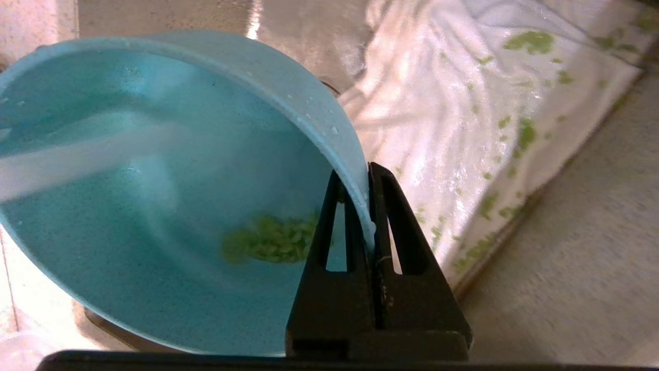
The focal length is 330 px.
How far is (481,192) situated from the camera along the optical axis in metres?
0.370

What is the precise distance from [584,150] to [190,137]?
13.80 inches

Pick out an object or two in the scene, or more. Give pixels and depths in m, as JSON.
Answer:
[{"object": "sink cloth", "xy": [489, 128], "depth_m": 0.344}, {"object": "bowl", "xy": [155, 180], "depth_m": 0.160}]

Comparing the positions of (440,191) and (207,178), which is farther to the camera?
(440,191)

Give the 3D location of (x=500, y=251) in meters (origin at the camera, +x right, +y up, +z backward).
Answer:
(0.200, -0.077, -0.392)

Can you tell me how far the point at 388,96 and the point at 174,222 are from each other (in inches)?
10.42

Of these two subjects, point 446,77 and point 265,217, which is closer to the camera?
point 265,217

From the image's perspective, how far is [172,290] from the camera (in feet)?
0.519

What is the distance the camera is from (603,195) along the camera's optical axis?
0.266m

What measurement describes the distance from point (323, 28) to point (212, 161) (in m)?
0.257

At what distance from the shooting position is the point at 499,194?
366 millimetres

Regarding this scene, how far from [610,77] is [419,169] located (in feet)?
0.626

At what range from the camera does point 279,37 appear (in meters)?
0.374

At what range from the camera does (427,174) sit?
15.04 inches

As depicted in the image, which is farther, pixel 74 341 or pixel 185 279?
pixel 74 341

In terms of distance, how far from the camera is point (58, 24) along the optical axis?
216 mm

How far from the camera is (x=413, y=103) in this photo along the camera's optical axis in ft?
1.164

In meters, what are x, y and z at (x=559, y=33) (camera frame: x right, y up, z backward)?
(0.208, 0.139, -0.298)
